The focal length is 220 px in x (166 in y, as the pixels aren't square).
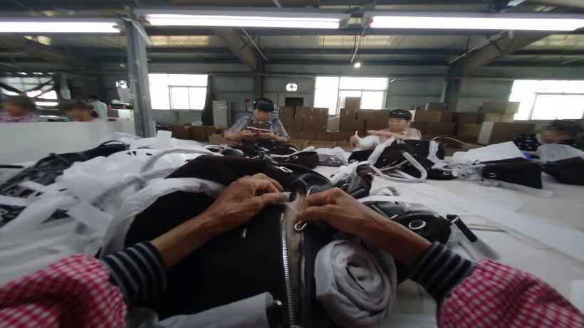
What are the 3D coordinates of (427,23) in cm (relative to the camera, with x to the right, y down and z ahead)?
(80.0, -110.2, 119.0)

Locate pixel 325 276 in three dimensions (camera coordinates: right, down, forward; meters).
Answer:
(0.033, 0.145, 0.232)

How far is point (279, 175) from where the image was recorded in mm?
400

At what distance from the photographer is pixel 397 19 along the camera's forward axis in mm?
1084

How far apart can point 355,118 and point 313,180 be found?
18.969 feet

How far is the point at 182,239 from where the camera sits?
0.249 meters

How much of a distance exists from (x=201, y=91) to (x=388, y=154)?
814.9 centimetres

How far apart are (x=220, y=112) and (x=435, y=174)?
6.830m

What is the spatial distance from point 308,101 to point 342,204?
19.845ft

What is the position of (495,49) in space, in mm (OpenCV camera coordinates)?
(4220, -3147, 4216)

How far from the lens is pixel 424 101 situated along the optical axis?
6.500m

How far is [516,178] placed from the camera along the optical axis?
98.9 centimetres

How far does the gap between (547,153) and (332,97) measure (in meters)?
5.140

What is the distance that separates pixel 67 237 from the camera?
0.466 m

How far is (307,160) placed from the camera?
1143 mm

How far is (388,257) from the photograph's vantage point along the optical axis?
0.969 feet

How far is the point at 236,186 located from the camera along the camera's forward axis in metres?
0.316
